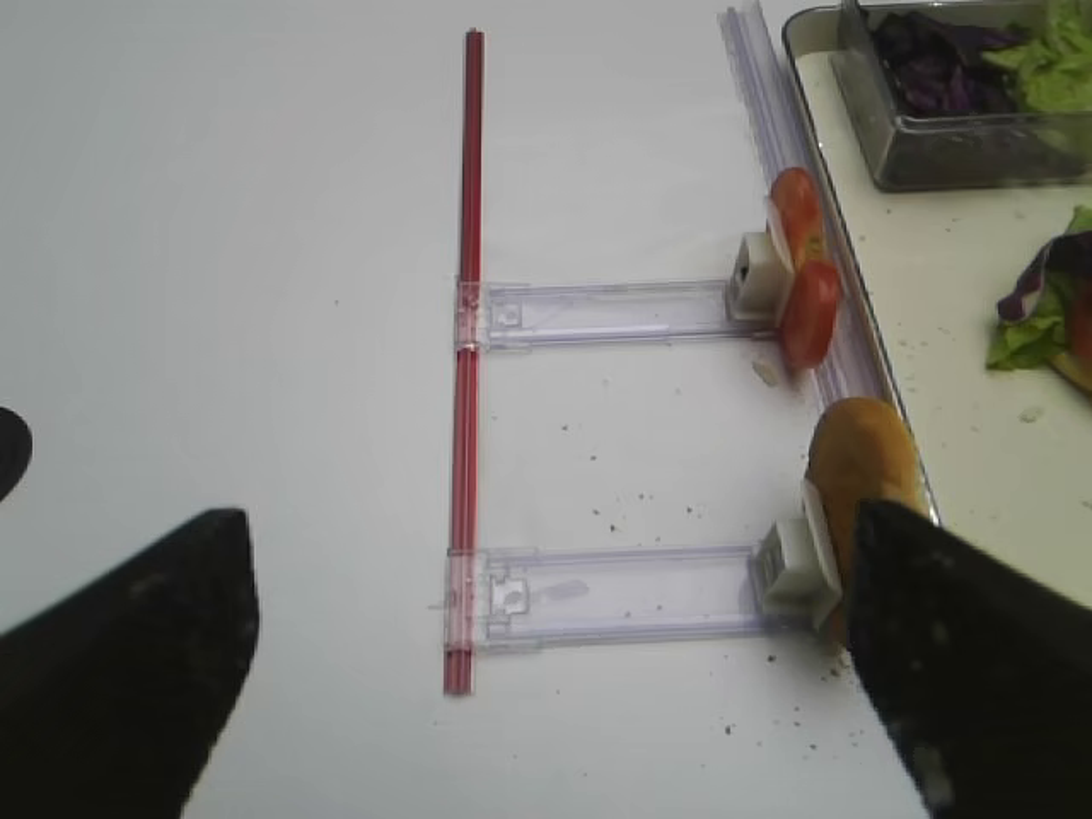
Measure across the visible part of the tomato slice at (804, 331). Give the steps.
Actual size ≈ 4.9 cm
Endpoints: (794, 370), (825, 261)
Size in the image = √((825 - 794)² + (370 - 261)²) = 113 px
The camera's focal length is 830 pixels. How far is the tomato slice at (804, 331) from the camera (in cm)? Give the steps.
Distance from the camera = focal length × actual size / size in the image = 830 × 4.9 / 113 = 36.0 cm
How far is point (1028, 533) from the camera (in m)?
0.341
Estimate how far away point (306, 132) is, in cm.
48.3
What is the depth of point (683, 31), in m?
0.527
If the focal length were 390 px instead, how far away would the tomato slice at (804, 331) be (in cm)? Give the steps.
Distance from the camera = focal length × actual size / size in the image = 390 × 4.9 / 113 = 16.9 cm
